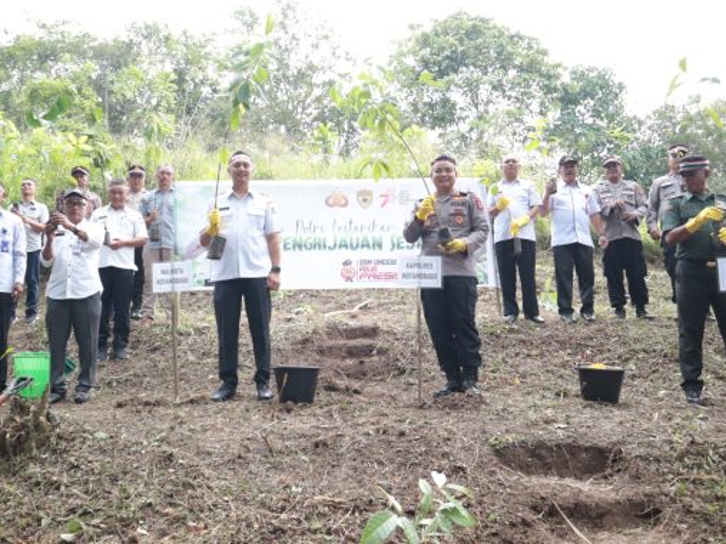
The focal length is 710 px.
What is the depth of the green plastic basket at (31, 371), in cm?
471.9
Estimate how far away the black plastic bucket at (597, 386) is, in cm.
455.5
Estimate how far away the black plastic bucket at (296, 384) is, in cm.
451.6
